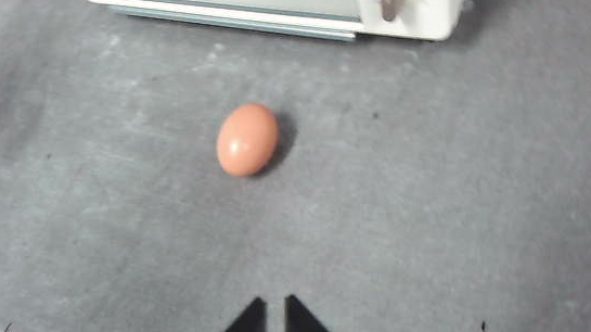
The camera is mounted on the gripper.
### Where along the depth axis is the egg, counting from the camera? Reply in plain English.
The distance from the camera to the egg is 0.353 metres.

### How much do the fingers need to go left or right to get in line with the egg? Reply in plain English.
The lateral shift required before the jaws line up with the egg is 0.018 metres to the left.

